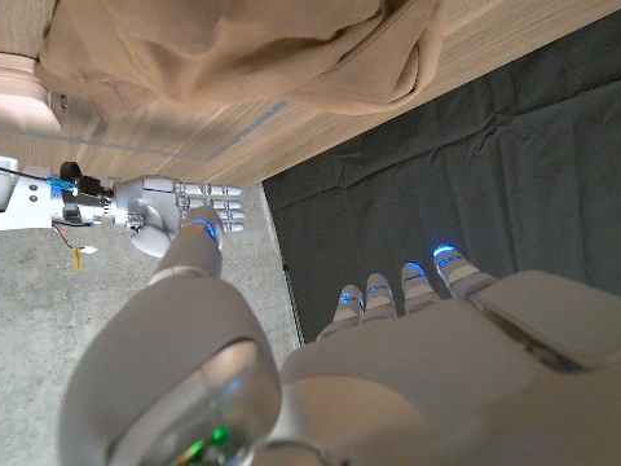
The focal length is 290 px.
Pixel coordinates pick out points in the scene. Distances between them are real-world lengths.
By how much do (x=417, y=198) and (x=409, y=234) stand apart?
89 millimetres

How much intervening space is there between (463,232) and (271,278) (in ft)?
2.334

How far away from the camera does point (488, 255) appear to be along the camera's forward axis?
2.140 feet

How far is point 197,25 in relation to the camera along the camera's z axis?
0.573ft

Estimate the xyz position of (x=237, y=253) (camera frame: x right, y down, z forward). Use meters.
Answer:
(-0.278, 0.071, 1.066)

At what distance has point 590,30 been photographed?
0.507 meters

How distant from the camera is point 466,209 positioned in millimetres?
669

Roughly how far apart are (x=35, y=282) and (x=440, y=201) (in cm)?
99.2

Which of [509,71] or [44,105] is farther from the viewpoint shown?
[509,71]

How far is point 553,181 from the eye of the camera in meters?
0.567

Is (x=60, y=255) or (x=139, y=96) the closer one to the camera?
(x=139, y=96)

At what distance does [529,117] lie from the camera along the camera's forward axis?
57.3 cm

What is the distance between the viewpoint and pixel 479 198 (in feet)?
2.131

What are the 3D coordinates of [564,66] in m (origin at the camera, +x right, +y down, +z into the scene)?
(0.438, -0.263, 0.533)

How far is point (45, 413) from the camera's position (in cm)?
62.8

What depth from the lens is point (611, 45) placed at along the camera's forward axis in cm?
49.7

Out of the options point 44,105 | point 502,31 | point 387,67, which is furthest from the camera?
point 502,31

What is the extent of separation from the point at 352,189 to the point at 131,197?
605 millimetres

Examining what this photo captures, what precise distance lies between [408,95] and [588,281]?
0.539 m

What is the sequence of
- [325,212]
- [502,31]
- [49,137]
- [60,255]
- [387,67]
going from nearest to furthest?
[387,67] < [502,31] < [49,137] < [60,255] < [325,212]

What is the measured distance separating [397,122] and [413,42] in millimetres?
537

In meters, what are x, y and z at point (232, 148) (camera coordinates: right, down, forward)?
(-0.191, -0.187, 0.693)
